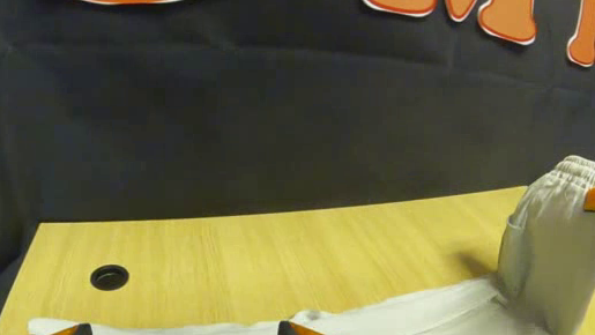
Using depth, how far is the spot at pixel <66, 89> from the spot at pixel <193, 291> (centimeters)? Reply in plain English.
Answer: The actual distance between the spot at pixel <66, 89> and the spot at pixel <193, 291> is close to 34.7 centimetres.
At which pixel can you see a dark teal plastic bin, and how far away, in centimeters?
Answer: I can't find the dark teal plastic bin in this picture.
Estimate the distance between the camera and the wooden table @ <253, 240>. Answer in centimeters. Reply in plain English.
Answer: From the lens, the wooden table @ <253, 240> is about 57.8 centimetres away.
